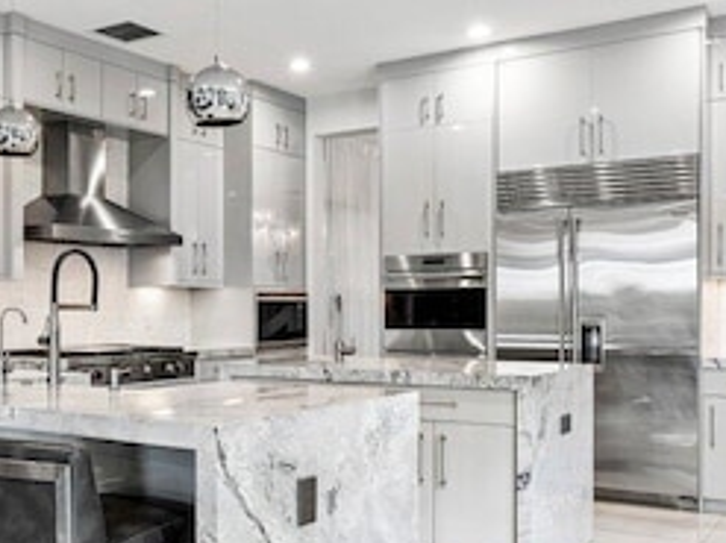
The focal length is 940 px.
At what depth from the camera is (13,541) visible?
2.10 m

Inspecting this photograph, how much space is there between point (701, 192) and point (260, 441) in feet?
13.8

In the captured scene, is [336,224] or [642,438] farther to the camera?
[336,224]

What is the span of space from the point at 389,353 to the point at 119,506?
4.27 meters

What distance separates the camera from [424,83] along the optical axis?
6593 mm

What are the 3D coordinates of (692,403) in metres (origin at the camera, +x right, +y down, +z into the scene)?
(1.85, 0.77, 5.72)

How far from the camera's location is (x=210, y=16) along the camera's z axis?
18.2 feet

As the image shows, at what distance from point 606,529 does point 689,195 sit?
6.58 feet

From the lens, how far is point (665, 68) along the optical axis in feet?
19.3

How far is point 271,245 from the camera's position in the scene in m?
7.41

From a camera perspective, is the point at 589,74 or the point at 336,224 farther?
the point at 336,224

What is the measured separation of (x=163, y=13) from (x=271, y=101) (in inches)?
82.5

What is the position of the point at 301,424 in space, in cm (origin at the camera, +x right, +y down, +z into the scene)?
(-17, 41, 248)

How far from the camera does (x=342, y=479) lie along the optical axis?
2.67m

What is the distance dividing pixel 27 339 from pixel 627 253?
3791 millimetres

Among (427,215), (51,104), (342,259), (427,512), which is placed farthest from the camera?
(342,259)

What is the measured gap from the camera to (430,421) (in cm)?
422

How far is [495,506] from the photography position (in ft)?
13.4

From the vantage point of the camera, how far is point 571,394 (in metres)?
4.55

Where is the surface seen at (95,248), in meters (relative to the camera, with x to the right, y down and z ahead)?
(-1.85, -0.16, 6.27)

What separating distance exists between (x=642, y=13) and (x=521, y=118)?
0.90 meters

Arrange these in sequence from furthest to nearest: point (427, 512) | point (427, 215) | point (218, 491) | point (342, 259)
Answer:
point (342, 259) > point (427, 215) > point (427, 512) > point (218, 491)

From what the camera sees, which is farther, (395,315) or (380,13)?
(395,315)
